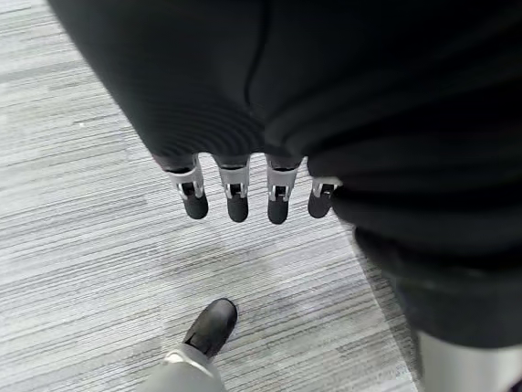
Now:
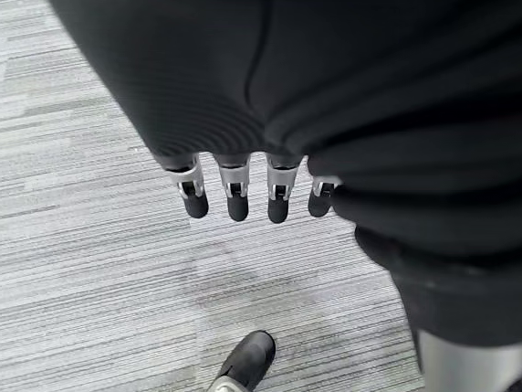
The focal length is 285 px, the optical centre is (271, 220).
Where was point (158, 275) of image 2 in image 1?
[116, 253]
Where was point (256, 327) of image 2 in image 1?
[219, 296]
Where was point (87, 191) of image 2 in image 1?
[30, 171]
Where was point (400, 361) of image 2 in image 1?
[350, 315]
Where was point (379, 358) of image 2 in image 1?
[331, 314]
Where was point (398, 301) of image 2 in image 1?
[349, 262]
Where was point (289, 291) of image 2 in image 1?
[249, 260]
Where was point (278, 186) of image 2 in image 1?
on the gripper
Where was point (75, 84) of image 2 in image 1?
[5, 54]
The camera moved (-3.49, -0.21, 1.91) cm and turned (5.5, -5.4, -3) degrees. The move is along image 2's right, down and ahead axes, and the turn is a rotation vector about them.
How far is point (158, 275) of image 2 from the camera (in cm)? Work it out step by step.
In image 1: (116, 253)
Lens distortion: small
Corrected for the turn = (116, 253) rotated by (-5.5, 5.4, 3) degrees = (145, 272)
Disparity in x = 145 - 158 = -13 px
Pixels from centre = 145 - 271 = -126 px
Depth = (focal length * move right - pixels from centre * move ahead) / disparity = (285 * (-3.49) - (-126) * 1.91) / (-13) = (-994.65 - (-240.66)) / (-13) = -753.99 / (-13) = 58.0 cm
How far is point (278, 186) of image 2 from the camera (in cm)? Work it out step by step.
In image 1: it moves with the camera, so can't triangulate
Estimated depth ~ 17.3 cm
